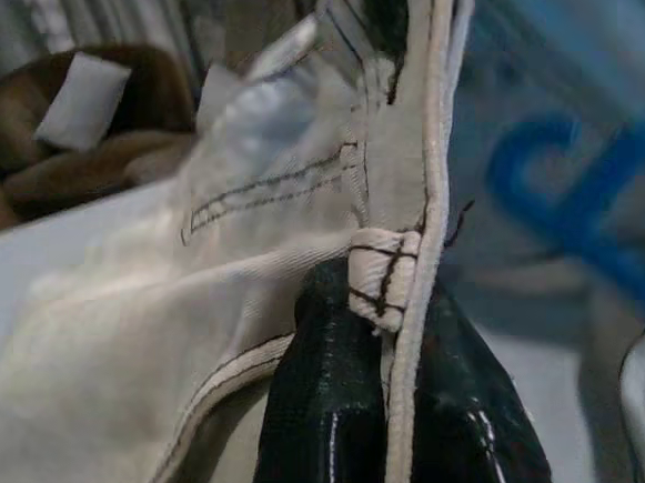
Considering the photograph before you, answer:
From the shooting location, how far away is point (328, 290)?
2.81 inches

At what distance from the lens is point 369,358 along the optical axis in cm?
6.3

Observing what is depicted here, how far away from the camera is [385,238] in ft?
0.225

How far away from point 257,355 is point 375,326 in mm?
41

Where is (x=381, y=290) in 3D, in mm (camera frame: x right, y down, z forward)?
(9, 7, 65)

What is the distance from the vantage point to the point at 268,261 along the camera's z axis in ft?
0.334

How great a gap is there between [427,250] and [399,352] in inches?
0.59

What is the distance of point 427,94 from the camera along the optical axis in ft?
0.220

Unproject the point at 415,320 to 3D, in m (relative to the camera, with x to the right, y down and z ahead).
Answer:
(0.012, 0.011, 0.060)

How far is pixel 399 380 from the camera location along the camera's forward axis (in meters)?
0.058

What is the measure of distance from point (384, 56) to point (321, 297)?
4.7cm

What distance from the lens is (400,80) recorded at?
3.06 inches

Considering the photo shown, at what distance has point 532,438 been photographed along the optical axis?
0.062m

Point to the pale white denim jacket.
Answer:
[257, 235]
